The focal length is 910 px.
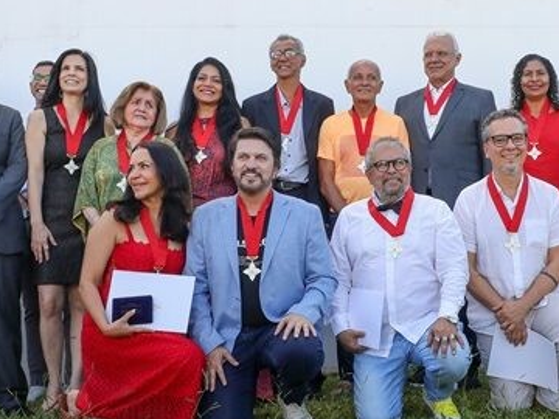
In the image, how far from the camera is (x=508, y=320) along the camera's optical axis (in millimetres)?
4253

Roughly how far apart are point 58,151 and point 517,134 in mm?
2436

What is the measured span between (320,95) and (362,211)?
4.35 feet

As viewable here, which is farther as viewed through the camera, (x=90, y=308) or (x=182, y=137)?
(x=182, y=137)

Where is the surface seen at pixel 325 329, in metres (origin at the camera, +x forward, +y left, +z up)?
(6.11, -0.31, -0.81)

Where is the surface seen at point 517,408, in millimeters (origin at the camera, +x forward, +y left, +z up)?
(4274, -1148, -962)

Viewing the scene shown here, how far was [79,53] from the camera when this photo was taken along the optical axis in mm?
5129

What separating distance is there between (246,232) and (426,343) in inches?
39.2

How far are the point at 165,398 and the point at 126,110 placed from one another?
1642 millimetres

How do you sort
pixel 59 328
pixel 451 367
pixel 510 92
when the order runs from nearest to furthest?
1. pixel 451 367
2. pixel 59 328
3. pixel 510 92

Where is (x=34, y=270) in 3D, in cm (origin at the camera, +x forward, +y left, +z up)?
(515, 132, -33)

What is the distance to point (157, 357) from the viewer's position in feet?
13.2

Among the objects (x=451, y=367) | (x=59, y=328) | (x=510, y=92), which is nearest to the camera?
(x=451, y=367)

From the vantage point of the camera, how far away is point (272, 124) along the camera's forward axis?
545 cm

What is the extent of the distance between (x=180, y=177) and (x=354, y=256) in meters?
0.91

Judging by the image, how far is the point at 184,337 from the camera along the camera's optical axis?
4105 mm

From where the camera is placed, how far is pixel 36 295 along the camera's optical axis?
5456mm

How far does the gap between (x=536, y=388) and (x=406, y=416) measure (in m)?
0.66

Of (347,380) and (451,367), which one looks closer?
(451,367)

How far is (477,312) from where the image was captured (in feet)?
14.8

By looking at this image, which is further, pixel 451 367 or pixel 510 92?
pixel 510 92

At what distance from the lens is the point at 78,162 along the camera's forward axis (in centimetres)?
505

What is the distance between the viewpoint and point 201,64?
5211mm
